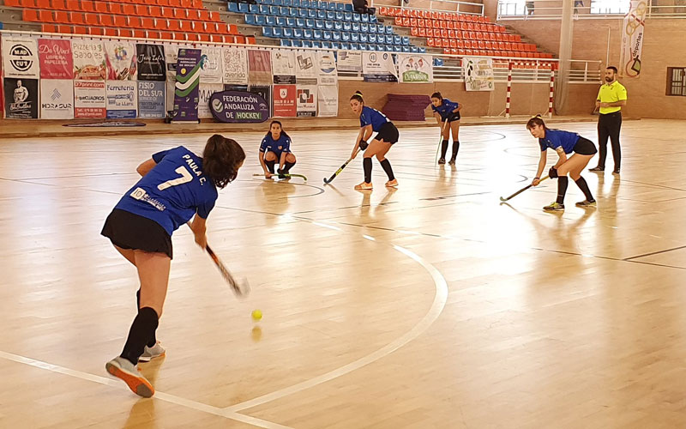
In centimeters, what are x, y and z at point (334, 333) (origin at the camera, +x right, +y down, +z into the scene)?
(-5, 68, 504)

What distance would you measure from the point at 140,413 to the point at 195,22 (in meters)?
21.7

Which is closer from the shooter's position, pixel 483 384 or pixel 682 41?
pixel 483 384

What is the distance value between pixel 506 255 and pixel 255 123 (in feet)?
56.1

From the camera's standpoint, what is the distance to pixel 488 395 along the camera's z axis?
13.3 ft

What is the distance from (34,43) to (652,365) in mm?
17909

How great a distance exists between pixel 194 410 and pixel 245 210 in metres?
5.92

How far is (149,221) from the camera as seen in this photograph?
4.14 metres

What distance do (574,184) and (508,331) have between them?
8.06 meters

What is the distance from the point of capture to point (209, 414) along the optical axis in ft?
12.2

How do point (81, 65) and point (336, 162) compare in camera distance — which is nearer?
point (336, 162)

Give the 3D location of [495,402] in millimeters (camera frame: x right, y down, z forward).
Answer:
(688, 851, 3961)

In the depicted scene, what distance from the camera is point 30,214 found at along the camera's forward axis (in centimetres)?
891

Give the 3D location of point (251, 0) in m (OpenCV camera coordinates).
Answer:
(-2.77, -6.49, 26.59)

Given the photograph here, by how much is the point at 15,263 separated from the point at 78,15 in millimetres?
16504

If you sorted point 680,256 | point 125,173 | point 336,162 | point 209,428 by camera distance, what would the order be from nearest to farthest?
point 209,428, point 680,256, point 125,173, point 336,162

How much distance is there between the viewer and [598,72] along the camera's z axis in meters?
36.5

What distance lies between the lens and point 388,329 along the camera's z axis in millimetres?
5129

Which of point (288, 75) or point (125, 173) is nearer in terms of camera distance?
point (125, 173)

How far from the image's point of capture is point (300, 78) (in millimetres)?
25156

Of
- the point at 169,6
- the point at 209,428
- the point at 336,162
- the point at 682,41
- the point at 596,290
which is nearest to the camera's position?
the point at 209,428

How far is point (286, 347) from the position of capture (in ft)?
15.6

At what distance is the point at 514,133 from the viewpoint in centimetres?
2441
